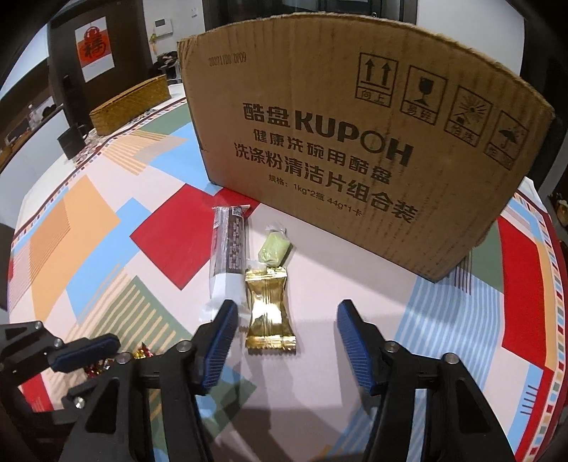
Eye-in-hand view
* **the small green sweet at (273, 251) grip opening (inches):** 0.7
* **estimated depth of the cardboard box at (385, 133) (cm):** 8.6
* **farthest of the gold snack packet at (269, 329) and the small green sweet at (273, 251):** small green sweet
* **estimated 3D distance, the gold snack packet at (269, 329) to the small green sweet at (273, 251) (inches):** 2.2
